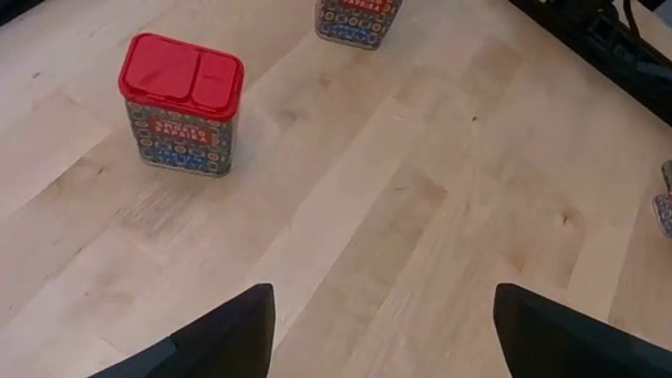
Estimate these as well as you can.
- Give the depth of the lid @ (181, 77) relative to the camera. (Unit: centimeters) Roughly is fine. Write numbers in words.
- Twenty-four centimetres.
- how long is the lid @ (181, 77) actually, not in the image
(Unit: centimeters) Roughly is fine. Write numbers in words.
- Six centimetres.
